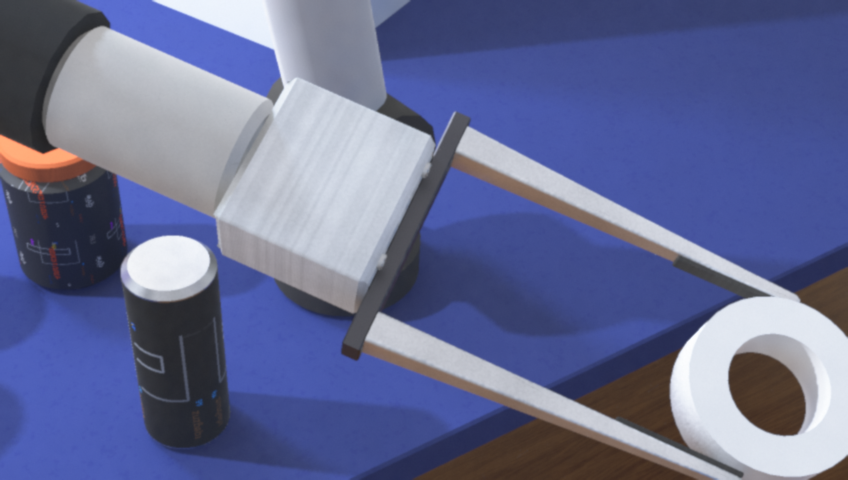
Operator: Does the jar located at (62,216) lie beyond 2000 millimetres of the camera? Yes or no?
Robot: No
Operator: Using depth, how far is point (689,320) from the can located at (177,340) in millimeters? No need to be exact. Just the number.
Robot: 367
Operator: Checking: how far is the can located at (177,340) from my camera right now in millimeters? No need to be exact. Just the number.
Robot: 696
Operator: If I'm looking through this camera, how far away is point (147,200) in millimeters? No need to be exact. Just the number.
Robot: 938
Operator: If you measured from the camera, would point (227,475) or point (630,293) be closer?
Robot: point (227,475)
